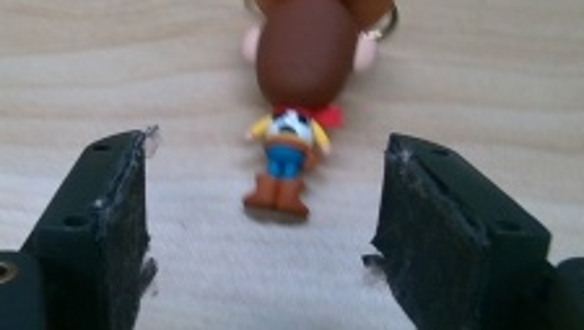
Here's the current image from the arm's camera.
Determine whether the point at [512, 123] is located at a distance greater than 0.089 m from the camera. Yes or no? Yes
